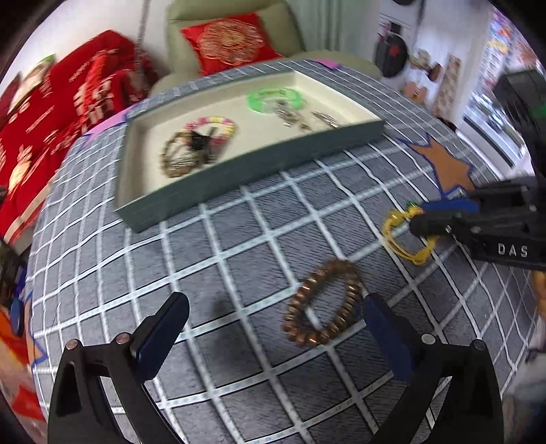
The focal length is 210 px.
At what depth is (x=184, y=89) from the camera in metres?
0.349

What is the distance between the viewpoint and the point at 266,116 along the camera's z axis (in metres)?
0.241

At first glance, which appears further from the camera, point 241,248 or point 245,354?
point 241,248

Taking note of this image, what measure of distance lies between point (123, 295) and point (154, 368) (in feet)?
0.321

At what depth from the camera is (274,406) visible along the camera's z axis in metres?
0.095

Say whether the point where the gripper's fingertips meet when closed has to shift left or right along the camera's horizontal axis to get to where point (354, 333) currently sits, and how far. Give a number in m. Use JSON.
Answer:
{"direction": "right", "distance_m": 0.050}

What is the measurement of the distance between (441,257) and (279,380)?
0.160 meters

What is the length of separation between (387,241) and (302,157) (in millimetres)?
106

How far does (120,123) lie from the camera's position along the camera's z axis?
301 mm

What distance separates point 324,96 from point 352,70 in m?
0.283

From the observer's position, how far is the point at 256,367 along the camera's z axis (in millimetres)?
109

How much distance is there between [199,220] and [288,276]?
0.085 m

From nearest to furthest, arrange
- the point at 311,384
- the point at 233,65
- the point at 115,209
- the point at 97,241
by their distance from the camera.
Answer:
the point at 311,384, the point at 115,209, the point at 97,241, the point at 233,65

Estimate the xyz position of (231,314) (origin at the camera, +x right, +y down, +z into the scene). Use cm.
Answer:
(-2.8, 5.2, 12.6)

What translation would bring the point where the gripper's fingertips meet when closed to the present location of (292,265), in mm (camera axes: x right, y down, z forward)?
(12, -13, 12)

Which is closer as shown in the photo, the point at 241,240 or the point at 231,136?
the point at 241,240

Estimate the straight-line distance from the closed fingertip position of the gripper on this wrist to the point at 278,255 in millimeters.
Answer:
25

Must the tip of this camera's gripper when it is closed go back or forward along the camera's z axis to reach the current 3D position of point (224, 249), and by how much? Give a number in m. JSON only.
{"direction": "forward", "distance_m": 0.019}

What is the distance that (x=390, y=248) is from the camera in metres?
0.146

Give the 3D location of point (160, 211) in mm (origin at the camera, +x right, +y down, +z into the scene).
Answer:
(-95, -18, 156)

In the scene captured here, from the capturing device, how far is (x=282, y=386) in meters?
0.102

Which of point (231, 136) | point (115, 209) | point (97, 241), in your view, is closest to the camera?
point (115, 209)

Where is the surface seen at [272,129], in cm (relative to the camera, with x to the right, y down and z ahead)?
(-0.4, -12.1, 22.3)

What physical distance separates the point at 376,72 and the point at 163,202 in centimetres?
99.9

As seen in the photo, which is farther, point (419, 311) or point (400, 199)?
point (400, 199)

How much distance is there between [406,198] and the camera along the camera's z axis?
171 millimetres

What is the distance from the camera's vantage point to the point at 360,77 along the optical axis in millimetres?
367
